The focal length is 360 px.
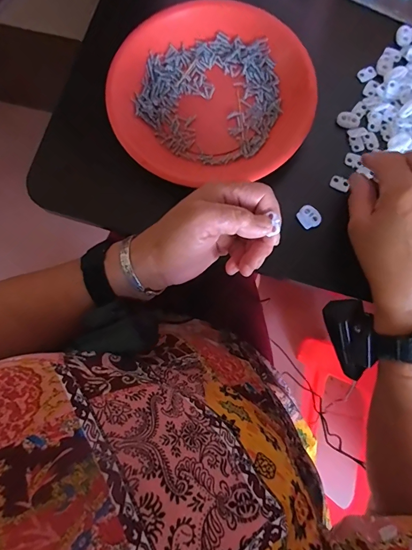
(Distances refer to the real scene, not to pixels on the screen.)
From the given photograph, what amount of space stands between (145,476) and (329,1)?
51.7cm

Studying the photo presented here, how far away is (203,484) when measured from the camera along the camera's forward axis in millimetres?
202

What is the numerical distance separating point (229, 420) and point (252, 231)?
0.136 m

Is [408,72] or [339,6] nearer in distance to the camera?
[408,72]

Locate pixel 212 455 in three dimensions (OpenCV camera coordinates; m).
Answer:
(0.004, 0.108, 0.218)

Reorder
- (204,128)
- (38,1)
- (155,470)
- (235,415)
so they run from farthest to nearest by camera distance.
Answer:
(38,1) → (204,128) → (235,415) → (155,470)

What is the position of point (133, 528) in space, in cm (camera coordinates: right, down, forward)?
(-3.6, 12.8, 18.4)

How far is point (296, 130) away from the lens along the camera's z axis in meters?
0.346

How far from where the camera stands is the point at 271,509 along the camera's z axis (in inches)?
7.87

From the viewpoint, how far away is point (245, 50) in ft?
1.223

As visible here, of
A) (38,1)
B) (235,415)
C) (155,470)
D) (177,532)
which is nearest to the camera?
(177,532)

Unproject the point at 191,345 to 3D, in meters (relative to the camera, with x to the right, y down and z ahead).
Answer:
(-0.014, 0.068, 0.349)

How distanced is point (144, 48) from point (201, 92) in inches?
2.79

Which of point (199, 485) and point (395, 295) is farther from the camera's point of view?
point (395, 295)

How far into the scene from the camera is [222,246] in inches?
12.84

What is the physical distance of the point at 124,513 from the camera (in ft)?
0.618

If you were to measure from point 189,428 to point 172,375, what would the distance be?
0.073 m

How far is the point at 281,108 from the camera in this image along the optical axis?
36.5cm

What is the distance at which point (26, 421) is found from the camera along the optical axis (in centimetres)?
21.1

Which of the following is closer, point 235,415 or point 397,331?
point 235,415

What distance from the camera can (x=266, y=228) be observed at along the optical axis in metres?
0.277

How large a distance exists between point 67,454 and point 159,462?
0.051 meters

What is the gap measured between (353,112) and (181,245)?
237 millimetres
